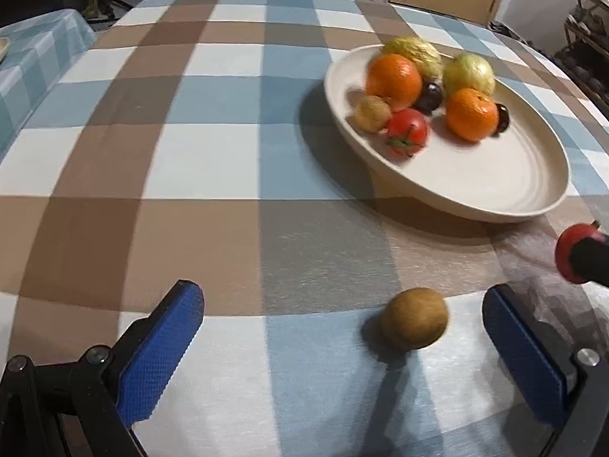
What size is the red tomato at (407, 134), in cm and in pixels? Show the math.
Actual span ~ 3.0 cm
Edges: (407, 109), (407, 156)
Span in the image = 156 - 109 = 47 px
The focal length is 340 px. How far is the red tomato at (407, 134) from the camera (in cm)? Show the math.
Depth = focal length * actual span / span in the image = 340 * 3.0 / 47 = 21.7 cm
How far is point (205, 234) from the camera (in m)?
0.15
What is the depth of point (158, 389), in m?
0.07
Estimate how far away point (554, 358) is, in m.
0.06
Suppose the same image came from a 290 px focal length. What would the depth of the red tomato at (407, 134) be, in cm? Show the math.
Depth = focal length * actual span / span in the image = 290 * 3.0 / 47 = 18.5 cm
